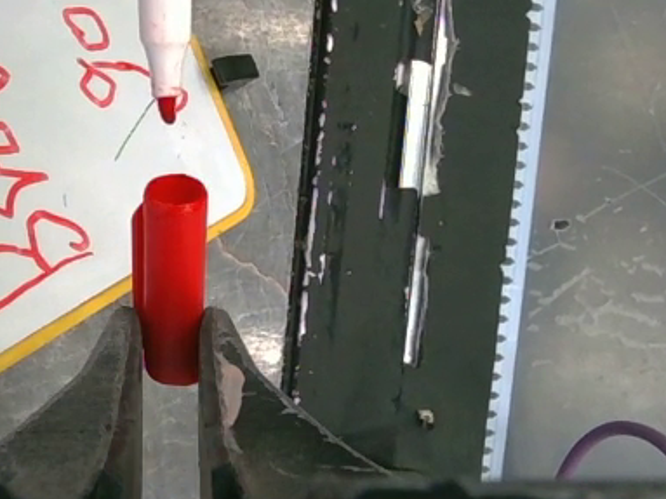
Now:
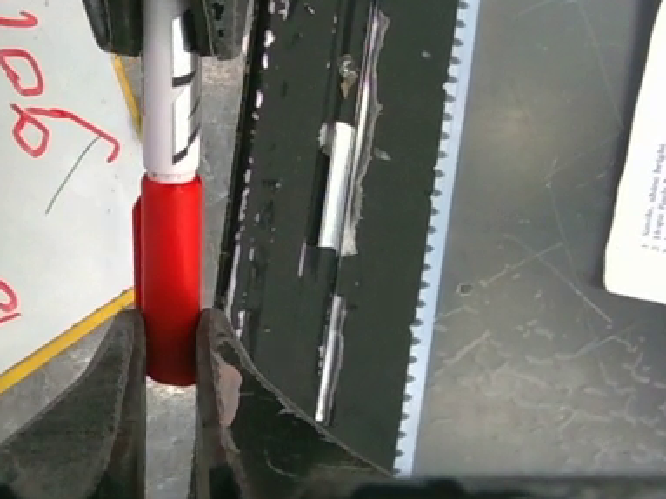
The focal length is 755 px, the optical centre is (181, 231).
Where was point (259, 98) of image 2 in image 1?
[330, 42]
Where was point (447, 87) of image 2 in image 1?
[531, 16]
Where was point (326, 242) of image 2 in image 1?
[406, 183]
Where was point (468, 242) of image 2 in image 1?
[562, 176]
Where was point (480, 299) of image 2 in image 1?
[578, 235]
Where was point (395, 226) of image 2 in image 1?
[480, 163]
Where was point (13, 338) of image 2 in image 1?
[86, 274]
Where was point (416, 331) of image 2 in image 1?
[507, 270]
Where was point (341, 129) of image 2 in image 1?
[418, 67]
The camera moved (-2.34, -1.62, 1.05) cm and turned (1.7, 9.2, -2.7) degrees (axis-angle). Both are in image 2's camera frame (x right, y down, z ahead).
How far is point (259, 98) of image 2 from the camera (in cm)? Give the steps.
In image 1: (330, 42)
Lens distortion: small
Corrected for the turn = (330, 42) rotated by (-1.7, -9.2, 2.7) degrees = (214, 73)
Disparity in x = 214 - 259 = -45 px
Pixels from centre = 214 - 181 = 33 px
Depth = (focal length * move right - pixels from centre * move ahead) / disparity = (755 * (-2.34) - 33 * 1.05) / (-45) = (-1766.7 - 34.65) / (-45) = -1801.35 / (-45) = 40.0 cm
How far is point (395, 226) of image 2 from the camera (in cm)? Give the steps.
In image 1: (480, 163)
Lens distortion: small
Corrected for the turn = (480, 163) rotated by (-1.7, -9.2, 2.7) degrees = (349, 199)
Disparity in x = 349 - 395 = -46 px
Pixels from centre = 349 - 181 = 168 px
Depth = (focal length * move right - pixels from centre * move ahead) / disparity = (755 * (-2.34) - 168 * 1.05) / (-46) = (-1766.7 - 176.4) / (-46) = -1943.1 / (-46) = 42.2 cm
